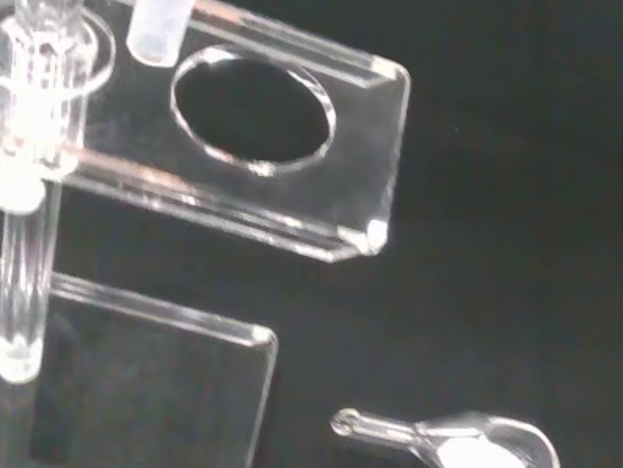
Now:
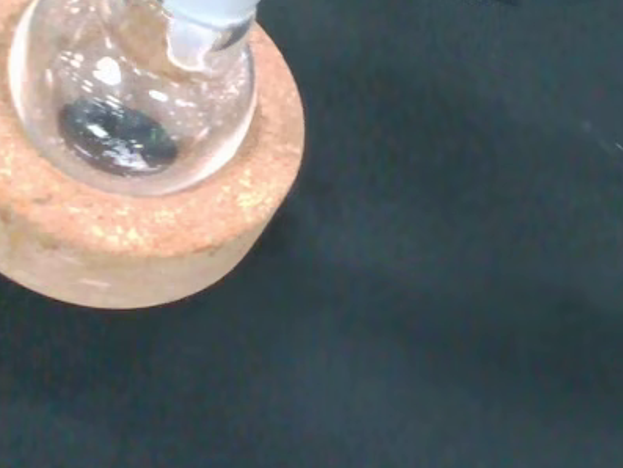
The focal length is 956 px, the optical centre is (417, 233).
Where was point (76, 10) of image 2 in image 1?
out of view
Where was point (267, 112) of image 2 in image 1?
out of view
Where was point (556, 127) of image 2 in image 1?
out of view
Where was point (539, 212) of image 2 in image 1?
out of view
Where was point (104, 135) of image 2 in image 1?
out of view
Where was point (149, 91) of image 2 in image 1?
out of view
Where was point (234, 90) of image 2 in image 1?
out of view
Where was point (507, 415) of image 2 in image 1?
out of view
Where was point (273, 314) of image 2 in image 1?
out of view
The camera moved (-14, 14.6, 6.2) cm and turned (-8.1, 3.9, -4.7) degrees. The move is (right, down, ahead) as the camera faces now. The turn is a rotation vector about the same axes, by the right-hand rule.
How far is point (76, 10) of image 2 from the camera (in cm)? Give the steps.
Match in image 1: out of view, so can't triangulate
Estimated depth ≈ 19.2 cm
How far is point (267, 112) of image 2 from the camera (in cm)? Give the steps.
Match in image 1: out of view, so can't triangulate
Estimated depth ≈ 22.1 cm
